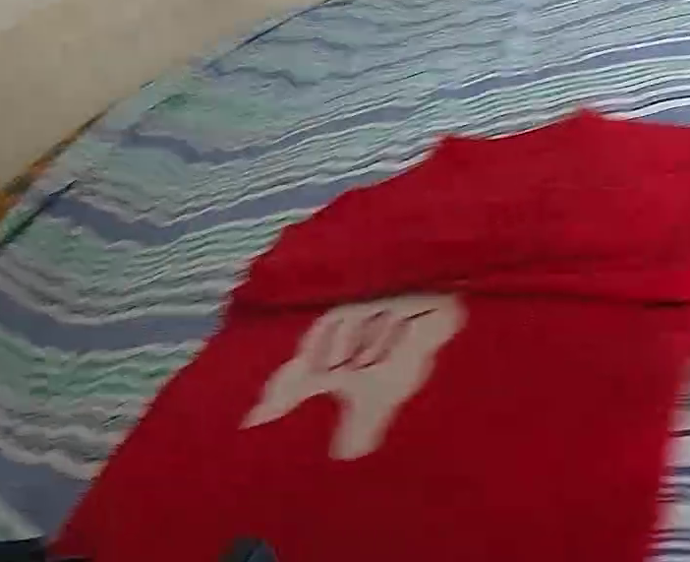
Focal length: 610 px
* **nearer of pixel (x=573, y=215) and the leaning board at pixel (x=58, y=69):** pixel (x=573, y=215)
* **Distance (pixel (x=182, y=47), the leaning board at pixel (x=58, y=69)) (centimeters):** 29.6
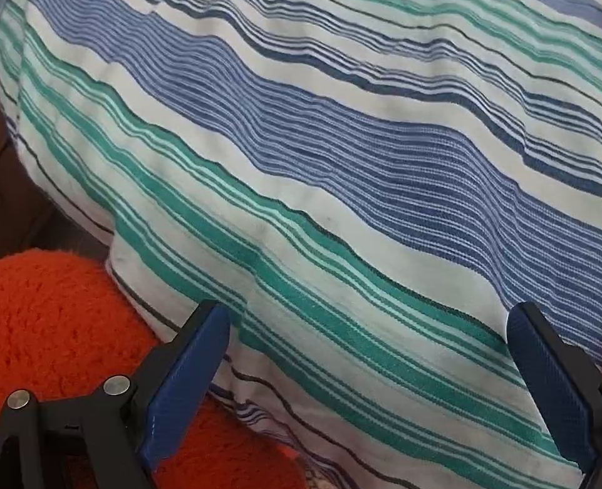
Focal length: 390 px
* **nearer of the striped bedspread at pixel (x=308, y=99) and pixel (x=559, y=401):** pixel (x=559, y=401)
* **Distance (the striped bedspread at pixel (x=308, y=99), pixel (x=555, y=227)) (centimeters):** 10.6
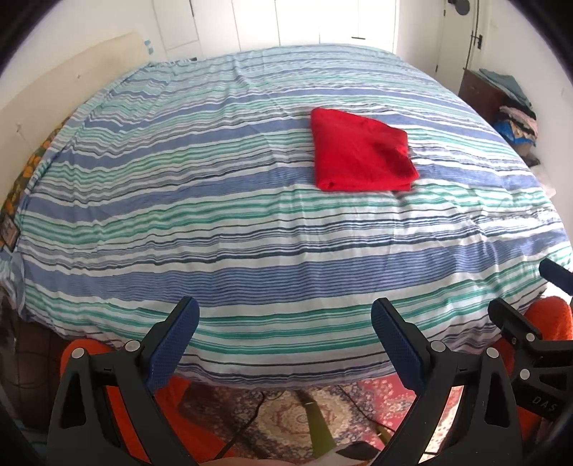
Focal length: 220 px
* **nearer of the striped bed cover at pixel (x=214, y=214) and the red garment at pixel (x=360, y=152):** striped bed cover
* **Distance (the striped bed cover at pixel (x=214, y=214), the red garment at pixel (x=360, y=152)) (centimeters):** 32.2
